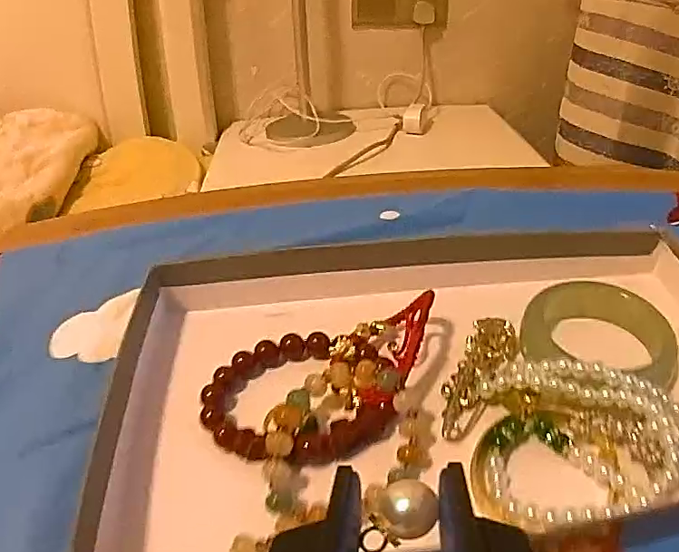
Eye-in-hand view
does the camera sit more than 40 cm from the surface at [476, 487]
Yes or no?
No

